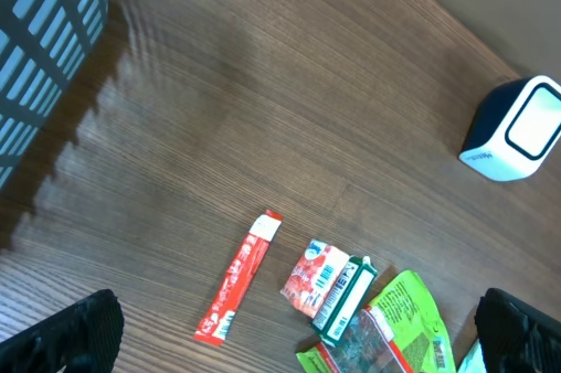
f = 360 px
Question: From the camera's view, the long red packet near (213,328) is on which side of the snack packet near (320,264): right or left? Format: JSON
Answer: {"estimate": "left"}

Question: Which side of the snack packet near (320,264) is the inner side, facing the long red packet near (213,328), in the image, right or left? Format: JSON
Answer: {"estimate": "left"}

